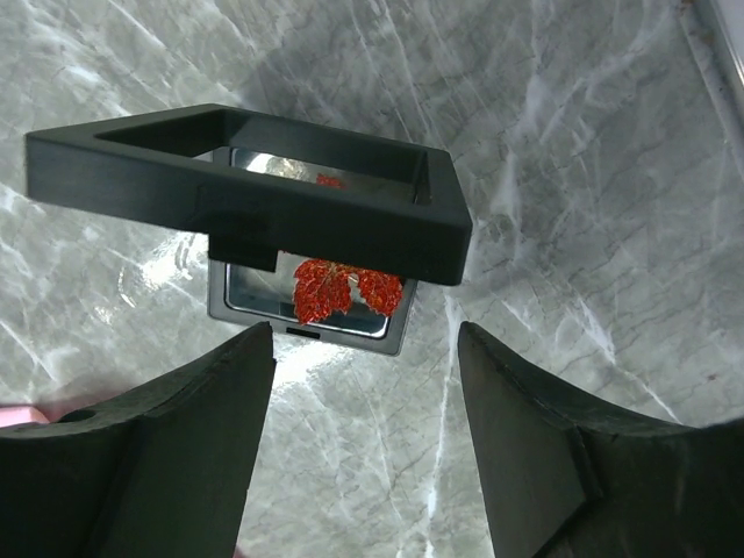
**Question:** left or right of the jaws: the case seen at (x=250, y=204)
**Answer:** left

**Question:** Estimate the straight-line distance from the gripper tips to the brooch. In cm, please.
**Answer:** about 1.7 cm

